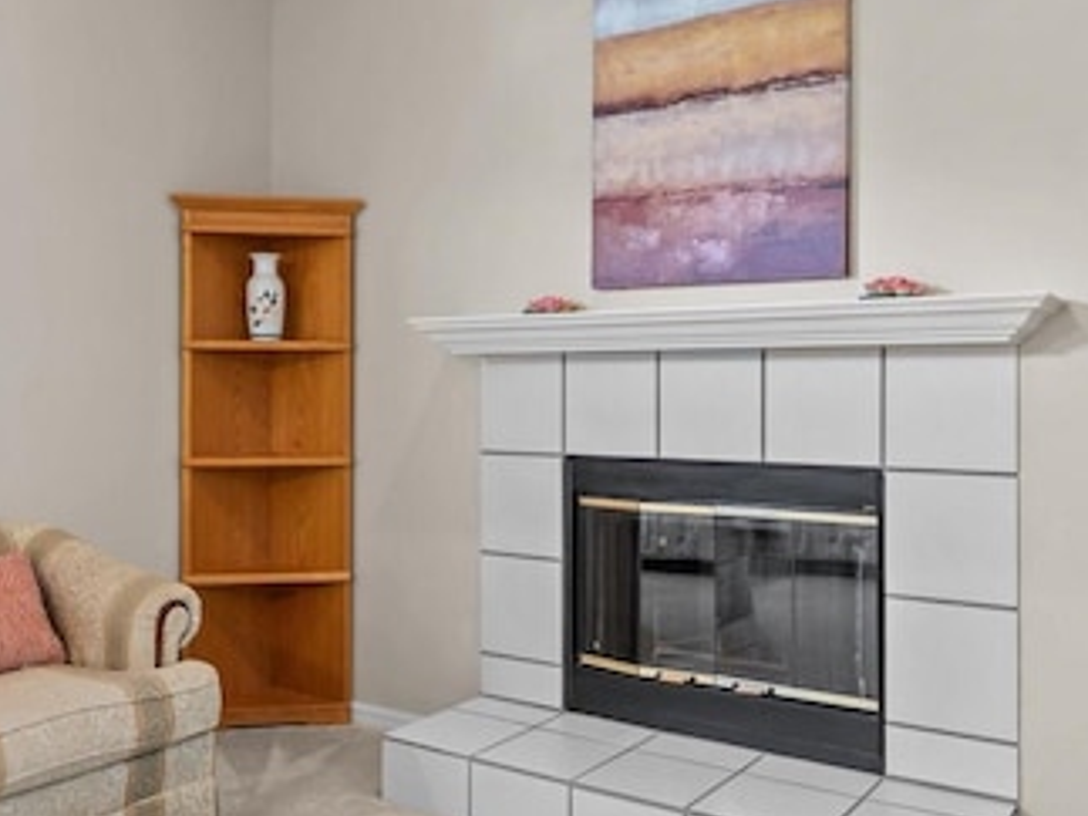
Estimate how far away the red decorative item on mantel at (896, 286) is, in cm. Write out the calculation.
Edge pixels: (861, 287), (939, 287)
Actual span ~ 19.4 cm
Apparent span = 939 - 861 = 78 px
Focal length ~ 1150 px
Depth = focal length * actual span / apparent span = 1150 * 19.4 / 78 = 286.0 cm
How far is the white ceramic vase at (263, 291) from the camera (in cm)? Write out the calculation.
Edge pixels: (266, 251), (265, 341)
Actual span ~ 31.5 cm
Apparent span = sqrt((266 - 265)**2 + (341 - 251)**2) = 90 px
Depth = focal length * actual span / apparent span = 1150 * 31.5 / 90 = 402.5 cm
